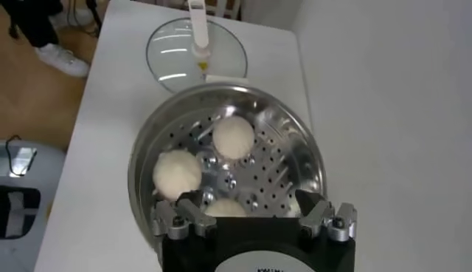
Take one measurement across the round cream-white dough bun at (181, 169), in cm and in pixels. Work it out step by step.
True span ≈ 7.3 cm
Edge pixels: (155, 184), (198, 161)
Span in pixels = √((198 - 155)² + (184 - 161)²) = 49 px
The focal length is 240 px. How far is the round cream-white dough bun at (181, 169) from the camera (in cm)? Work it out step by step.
Distance from the camera = focal length × true span / span in pixels = 240 × 7.3 / 49 = 35.8 cm
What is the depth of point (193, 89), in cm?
39.2
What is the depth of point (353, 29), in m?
0.566
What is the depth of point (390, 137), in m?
0.439
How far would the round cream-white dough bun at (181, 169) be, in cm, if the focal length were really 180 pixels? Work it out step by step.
Distance from the camera = focal length × true span / span in pixels = 180 × 7.3 / 49 = 26.8 cm
